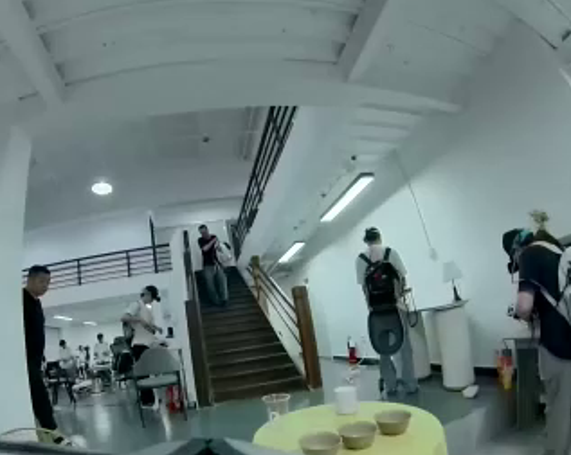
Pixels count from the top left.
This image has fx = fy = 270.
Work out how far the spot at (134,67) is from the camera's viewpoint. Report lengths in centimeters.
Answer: Estimated at 153.4 centimeters.
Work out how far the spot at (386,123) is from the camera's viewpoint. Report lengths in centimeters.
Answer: Estimated at 283.1 centimeters.
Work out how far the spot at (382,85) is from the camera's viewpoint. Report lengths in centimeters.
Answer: Estimated at 208.7 centimeters.
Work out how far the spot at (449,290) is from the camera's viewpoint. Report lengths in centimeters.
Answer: Estimated at 264.0 centimeters.
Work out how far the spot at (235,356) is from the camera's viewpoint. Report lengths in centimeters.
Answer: Estimated at 333.6 centimeters.
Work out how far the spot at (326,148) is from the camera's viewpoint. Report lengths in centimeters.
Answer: Estimated at 275.3 centimeters.
